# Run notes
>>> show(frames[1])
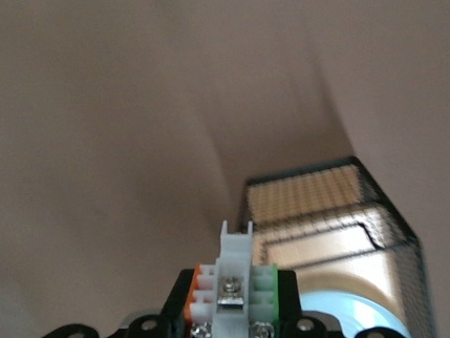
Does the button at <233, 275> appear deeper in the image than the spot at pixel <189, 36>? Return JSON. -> {"value": false}
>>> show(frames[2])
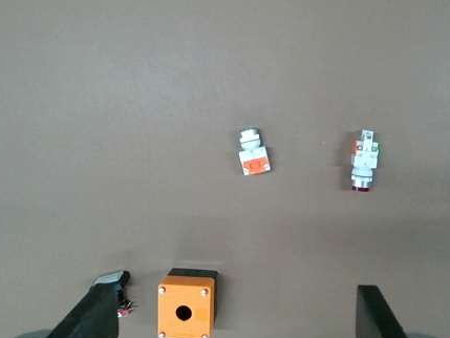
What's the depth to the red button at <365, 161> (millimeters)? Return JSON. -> {"value_mm": 530}
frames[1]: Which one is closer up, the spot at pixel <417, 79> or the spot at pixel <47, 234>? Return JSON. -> {"value": "spot at pixel <417, 79>"}
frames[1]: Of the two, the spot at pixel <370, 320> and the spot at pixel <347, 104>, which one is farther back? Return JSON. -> {"value": "spot at pixel <347, 104>"}
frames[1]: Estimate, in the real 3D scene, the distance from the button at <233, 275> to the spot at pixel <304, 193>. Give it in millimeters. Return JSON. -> {"value_mm": 371}
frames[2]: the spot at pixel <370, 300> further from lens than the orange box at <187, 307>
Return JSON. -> {"value": false}
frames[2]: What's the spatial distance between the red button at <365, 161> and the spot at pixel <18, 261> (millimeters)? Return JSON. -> {"value_mm": 537}
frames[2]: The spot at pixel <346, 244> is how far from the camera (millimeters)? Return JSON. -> {"value_mm": 582}
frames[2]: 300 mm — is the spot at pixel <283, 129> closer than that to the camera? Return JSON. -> {"value": false}
